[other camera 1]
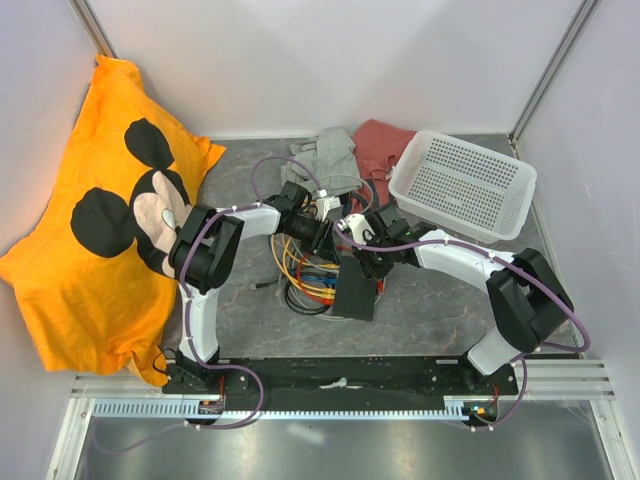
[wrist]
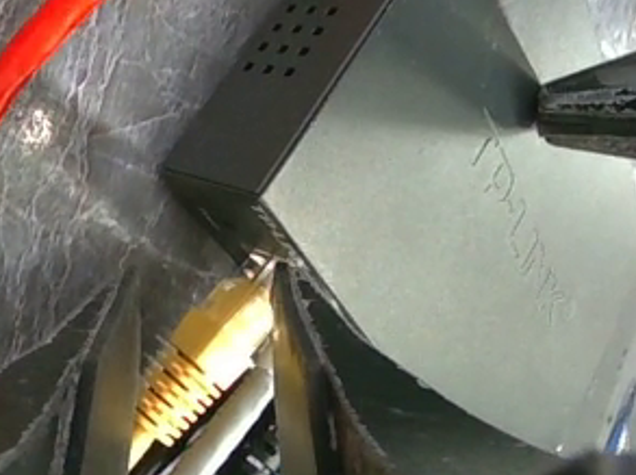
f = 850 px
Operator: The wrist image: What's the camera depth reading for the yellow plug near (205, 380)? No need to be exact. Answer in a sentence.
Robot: The yellow plug near (205, 380) sits about 152 mm away.
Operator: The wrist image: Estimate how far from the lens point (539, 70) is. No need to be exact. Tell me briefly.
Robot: Close to 195 mm.
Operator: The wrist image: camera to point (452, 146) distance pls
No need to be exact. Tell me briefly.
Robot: Maybe 175 mm.
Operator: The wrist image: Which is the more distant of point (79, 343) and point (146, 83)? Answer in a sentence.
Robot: Point (146, 83), it's more distant.
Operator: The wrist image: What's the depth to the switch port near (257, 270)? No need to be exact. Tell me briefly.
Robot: Around 160 mm.
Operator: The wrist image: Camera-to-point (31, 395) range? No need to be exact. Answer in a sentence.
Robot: Point (31, 395) sits about 87 mm away.
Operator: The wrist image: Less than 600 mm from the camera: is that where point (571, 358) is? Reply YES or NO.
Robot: YES
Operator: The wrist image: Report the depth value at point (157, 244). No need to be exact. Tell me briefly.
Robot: Maybe 156 mm.
